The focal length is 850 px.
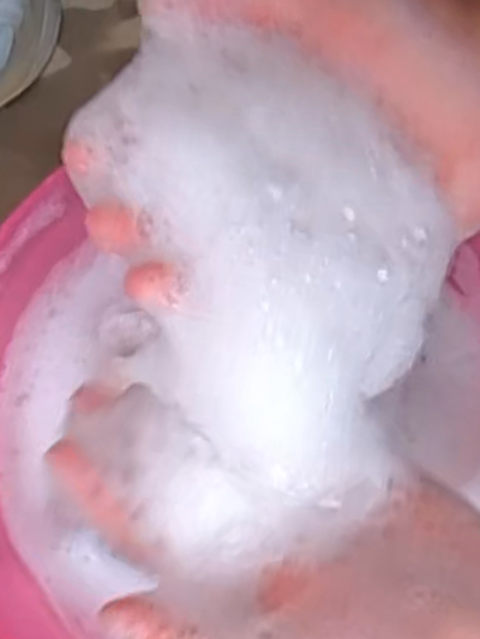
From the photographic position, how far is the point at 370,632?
257 mm

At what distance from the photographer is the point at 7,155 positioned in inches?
23.71

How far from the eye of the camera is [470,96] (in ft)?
0.910

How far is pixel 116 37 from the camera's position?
623mm

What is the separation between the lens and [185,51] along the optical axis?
0.920 ft

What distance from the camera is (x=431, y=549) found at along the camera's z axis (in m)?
0.280

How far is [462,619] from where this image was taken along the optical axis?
10.27 inches

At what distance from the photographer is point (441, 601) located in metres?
0.263

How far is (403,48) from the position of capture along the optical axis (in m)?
0.272
